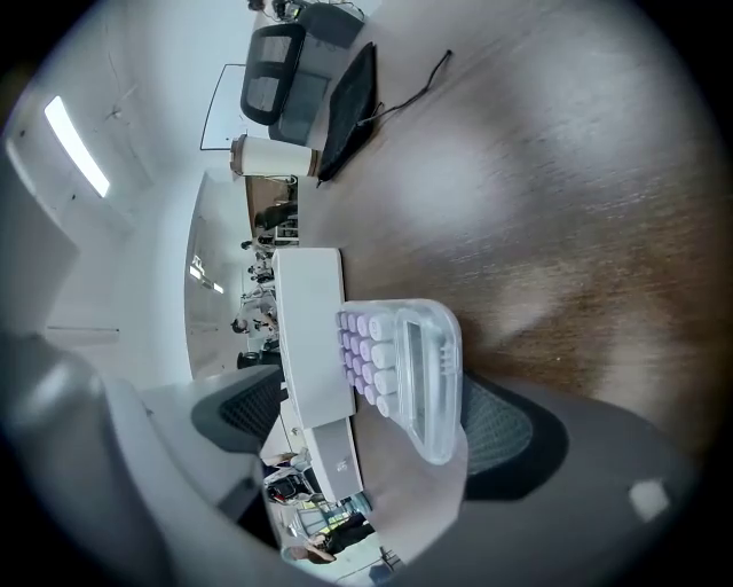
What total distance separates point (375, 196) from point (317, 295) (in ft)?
0.417

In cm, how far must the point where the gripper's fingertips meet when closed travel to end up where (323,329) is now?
10.7

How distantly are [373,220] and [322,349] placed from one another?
158 mm

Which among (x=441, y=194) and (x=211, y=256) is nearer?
(x=441, y=194)

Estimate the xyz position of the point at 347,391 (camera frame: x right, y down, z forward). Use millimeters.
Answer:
(-26, 139, 212)

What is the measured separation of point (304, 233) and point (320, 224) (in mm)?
159

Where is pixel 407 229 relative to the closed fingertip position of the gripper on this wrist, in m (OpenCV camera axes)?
(0.036, -0.097, 0.015)

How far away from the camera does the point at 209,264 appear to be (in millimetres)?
4206

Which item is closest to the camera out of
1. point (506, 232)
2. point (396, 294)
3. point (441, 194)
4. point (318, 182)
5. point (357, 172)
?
point (506, 232)

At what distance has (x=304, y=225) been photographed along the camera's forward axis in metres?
0.430

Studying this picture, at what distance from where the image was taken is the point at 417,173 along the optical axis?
105mm

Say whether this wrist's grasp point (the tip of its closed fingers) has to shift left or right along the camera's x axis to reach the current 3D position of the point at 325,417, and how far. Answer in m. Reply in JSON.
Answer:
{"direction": "left", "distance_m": 0.048}

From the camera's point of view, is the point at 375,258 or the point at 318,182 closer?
the point at 375,258

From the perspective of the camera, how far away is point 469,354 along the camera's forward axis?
8.6cm

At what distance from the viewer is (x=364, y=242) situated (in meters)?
0.174

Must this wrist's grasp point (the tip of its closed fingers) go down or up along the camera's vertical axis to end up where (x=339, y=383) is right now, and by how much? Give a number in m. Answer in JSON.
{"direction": "down", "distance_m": 0.071}

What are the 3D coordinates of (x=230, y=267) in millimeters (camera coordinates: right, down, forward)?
(-4523, -707, 4835)

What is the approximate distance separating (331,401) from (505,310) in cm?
22.2

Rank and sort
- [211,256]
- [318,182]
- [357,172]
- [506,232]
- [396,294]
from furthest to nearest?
[211,256] → [318,182] → [357,172] → [396,294] → [506,232]

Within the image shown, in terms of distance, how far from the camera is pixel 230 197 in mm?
3022

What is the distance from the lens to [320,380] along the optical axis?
0.196 meters

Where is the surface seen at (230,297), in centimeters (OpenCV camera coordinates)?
(-452.6, 28.2, 485.7)

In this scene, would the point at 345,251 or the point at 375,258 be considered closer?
the point at 375,258

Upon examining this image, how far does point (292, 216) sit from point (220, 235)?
3725 millimetres

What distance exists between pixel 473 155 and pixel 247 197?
469.8cm

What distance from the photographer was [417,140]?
0.100 metres

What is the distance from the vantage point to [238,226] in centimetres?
403.6
